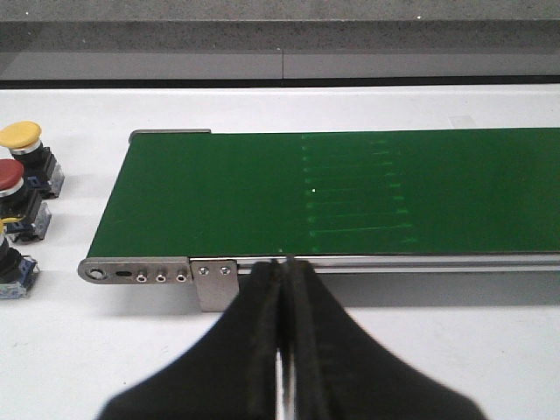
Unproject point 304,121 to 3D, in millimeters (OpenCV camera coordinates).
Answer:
(30, -91, 552)

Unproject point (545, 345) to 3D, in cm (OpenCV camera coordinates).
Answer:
(20.7, 12.0, 34.1)

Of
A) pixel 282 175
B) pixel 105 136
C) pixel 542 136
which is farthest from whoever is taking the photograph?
pixel 105 136

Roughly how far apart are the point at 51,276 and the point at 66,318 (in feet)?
0.163

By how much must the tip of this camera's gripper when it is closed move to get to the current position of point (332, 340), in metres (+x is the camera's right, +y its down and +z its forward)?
(0.009, -0.008, -0.043)

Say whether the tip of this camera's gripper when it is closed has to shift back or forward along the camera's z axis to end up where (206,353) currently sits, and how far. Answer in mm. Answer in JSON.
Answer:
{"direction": "back", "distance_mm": 49}

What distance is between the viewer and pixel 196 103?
57.9cm

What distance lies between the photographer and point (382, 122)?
549mm

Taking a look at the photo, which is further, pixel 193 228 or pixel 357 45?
pixel 357 45

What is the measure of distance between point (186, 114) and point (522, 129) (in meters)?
0.385

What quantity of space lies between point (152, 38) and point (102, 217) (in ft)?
0.993

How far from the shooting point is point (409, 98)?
58.7cm

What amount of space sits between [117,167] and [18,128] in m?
0.104

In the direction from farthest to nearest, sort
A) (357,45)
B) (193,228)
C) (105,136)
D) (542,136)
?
(357,45) → (105,136) → (542,136) → (193,228)

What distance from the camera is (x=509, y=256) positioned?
0.318 meters

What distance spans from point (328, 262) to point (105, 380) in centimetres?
18.8

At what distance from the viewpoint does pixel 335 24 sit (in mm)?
545

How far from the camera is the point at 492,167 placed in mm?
384

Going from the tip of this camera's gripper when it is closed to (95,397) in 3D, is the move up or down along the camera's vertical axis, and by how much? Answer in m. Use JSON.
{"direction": "down", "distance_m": 0.115}

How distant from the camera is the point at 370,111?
567mm

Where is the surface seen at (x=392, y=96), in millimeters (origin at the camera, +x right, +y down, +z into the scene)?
(152, -130, 590)

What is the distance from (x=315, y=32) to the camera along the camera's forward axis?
0.553 meters

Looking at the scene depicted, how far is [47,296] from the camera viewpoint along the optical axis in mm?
374

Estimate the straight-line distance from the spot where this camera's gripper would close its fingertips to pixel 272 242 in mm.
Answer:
209

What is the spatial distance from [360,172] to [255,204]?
10.0 centimetres

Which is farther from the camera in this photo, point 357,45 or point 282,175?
point 357,45

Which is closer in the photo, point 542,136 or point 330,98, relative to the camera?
point 542,136
